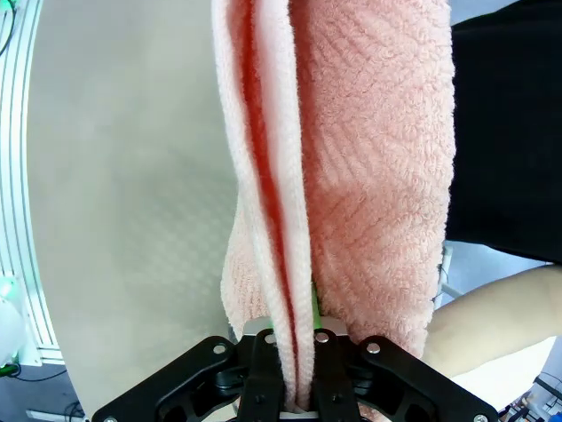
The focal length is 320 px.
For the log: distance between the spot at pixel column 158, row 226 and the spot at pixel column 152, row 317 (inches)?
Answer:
About 6.5 in.
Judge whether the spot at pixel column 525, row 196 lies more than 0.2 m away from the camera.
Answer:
Yep.
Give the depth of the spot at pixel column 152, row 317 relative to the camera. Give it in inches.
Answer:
About 19.8 in.
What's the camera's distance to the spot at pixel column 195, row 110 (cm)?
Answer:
About 46.0 cm.
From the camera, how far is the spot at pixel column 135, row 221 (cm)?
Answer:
About 46.6 cm.
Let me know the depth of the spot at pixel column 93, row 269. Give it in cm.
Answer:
About 45.8 cm.
